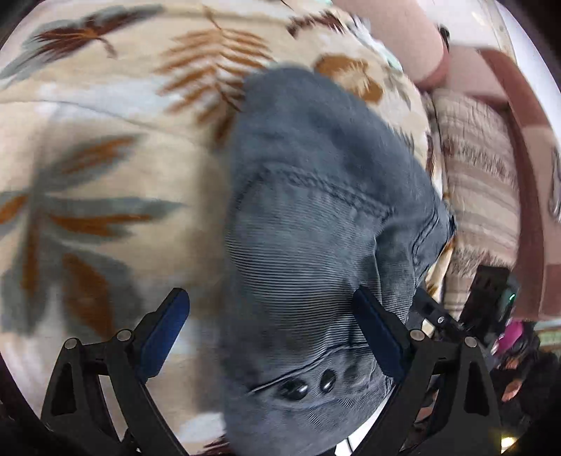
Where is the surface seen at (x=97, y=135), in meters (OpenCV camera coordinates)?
(-0.108, -0.058, 0.092)

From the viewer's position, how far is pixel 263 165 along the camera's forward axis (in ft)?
0.336

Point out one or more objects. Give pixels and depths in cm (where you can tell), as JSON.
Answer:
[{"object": "grey-blue ribbed corduroy pants", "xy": [315, 216], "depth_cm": 10.1}, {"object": "waist buttons", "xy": [297, 389]}]

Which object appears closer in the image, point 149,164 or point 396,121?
point 149,164

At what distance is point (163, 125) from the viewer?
11.5 cm

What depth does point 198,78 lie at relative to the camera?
13.0 cm

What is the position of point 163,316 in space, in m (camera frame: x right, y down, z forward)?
(-0.047, 0.038, 0.080)

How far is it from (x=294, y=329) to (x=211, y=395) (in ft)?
0.294

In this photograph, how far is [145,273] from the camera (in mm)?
104

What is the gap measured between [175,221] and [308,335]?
94mm

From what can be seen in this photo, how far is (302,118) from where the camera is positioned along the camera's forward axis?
0.108 metres

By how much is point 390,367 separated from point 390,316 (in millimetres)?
23

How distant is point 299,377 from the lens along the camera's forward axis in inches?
3.37

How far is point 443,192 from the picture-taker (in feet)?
1.191

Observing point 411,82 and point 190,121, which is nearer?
point 190,121

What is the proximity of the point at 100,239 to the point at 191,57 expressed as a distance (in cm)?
15.5

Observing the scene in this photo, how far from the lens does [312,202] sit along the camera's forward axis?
10.2 centimetres
